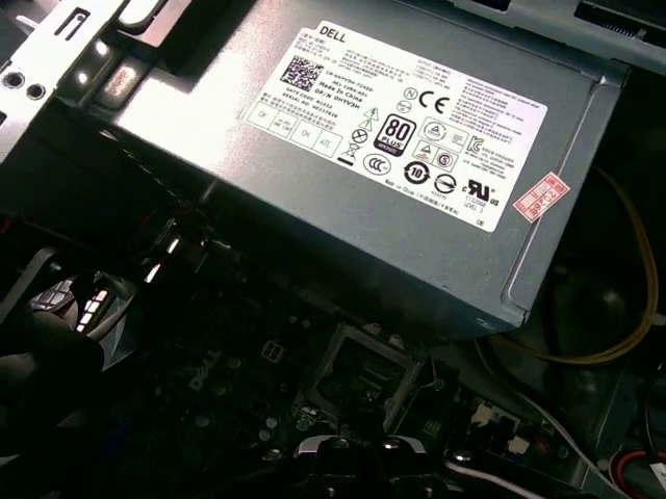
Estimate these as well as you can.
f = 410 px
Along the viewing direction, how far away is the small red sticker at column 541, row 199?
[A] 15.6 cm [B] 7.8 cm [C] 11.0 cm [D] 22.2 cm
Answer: C
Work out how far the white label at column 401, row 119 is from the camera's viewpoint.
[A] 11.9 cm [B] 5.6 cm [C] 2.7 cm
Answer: A
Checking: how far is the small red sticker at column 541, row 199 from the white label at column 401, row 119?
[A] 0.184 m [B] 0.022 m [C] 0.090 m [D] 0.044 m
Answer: D
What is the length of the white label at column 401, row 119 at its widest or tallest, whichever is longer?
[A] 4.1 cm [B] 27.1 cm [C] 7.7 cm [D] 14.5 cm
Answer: C
